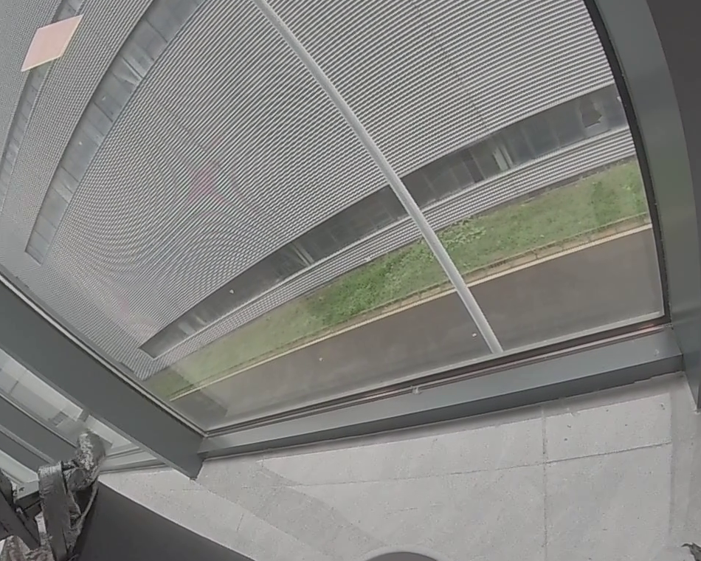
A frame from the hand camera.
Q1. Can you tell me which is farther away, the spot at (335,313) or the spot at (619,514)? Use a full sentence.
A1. Between the spot at (335,313) and the spot at (619,514), the greater distance from the camera belongs to the spot at (335,313).

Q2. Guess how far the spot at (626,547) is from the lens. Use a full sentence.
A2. The spot at (626,547) has a depth from the camera of 36.0 centimeters.

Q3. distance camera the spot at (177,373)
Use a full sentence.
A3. The photo places the spot at (177,373) at a depth of 103.4 centimeters.

